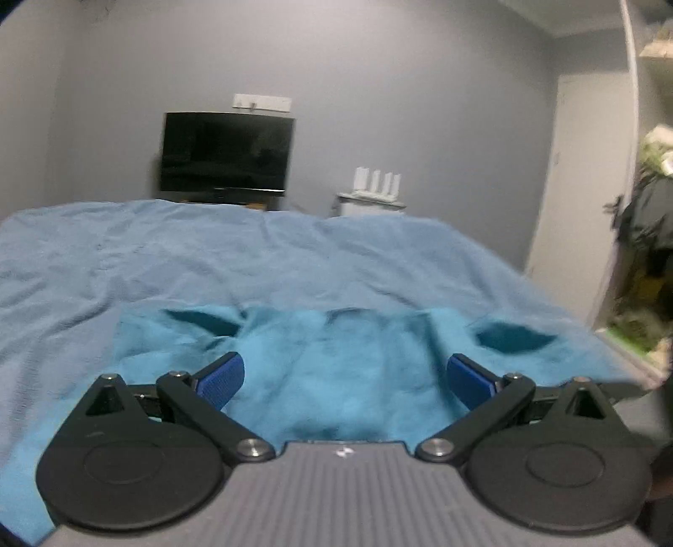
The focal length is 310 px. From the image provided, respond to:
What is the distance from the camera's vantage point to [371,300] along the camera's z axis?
58.0cm

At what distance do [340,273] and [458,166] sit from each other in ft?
5.366

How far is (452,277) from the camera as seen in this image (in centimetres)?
73.1

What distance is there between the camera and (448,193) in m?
1.948

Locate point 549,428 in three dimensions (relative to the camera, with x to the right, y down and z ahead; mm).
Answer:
(51, 36, 58)

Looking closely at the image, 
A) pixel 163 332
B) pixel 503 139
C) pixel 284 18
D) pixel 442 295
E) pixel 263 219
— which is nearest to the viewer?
pixel 163 332

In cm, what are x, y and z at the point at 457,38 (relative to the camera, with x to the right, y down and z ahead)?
(80.7, -167.0, 156.9)

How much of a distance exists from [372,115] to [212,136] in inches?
36.90

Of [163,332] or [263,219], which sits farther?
[263,219]

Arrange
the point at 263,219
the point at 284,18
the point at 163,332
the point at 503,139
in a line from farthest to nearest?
the point at 503,139
the point at 284,18
the point at 263,219
the point at 163,332

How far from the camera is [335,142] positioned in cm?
170.9

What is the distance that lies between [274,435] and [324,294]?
1.110ft

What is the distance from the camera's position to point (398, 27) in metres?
1.500

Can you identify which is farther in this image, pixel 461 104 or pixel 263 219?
pixel 461 104

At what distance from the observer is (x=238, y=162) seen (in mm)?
1565

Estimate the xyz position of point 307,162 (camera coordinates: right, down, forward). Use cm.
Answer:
(-18.6, -68.5, 171.9)

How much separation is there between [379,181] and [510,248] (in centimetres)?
119.7

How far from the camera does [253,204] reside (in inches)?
65.30

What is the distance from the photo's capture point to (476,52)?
162.4 cm

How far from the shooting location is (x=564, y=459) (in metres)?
0.046

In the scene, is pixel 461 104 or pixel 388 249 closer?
pixel 388 249

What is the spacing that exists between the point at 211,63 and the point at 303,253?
4.888ft

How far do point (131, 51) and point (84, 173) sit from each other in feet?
2.687
